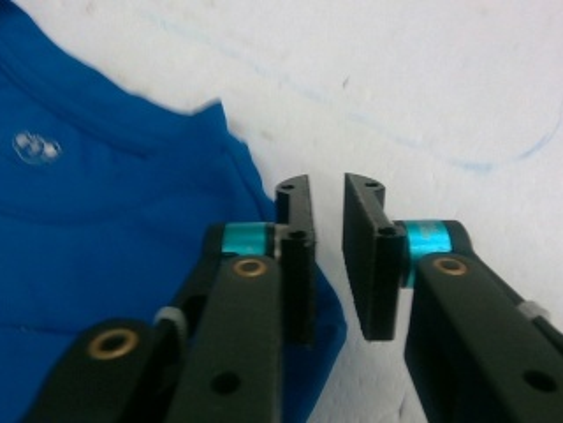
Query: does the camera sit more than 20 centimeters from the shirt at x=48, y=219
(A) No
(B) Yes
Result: A
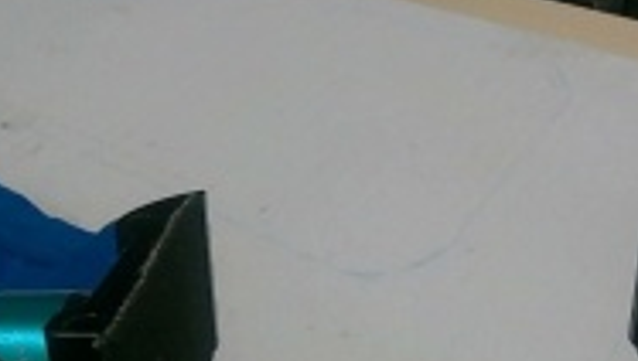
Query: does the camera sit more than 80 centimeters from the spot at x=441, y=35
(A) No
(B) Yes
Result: A
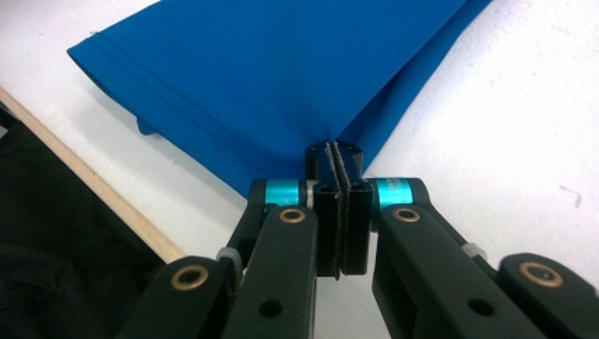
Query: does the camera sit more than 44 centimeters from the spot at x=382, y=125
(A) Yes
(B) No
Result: B
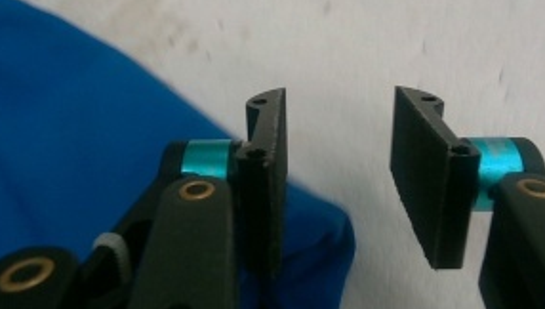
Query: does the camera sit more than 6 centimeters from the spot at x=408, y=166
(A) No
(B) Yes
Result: B
